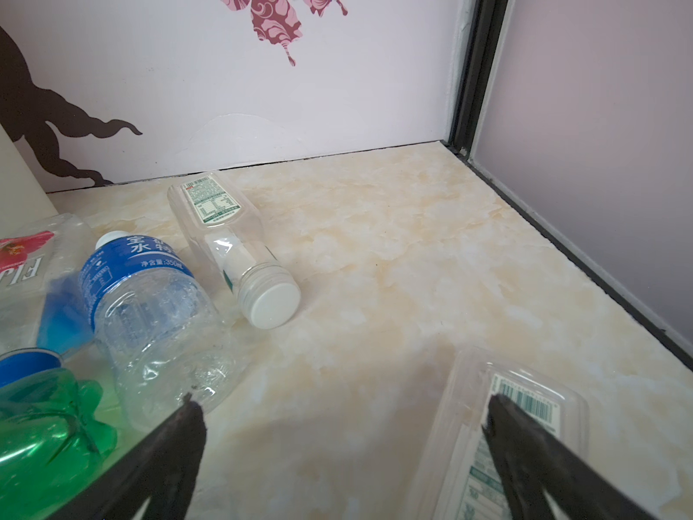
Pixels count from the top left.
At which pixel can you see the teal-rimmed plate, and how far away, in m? I can't find the teal-rimmed plate in this picture.
how do i move the hand so it points straight at the green bottle at (22, 432), left/right and up/down
Round it. Tell me briefly. Roughly 0.14 m left and 0.04 m down.
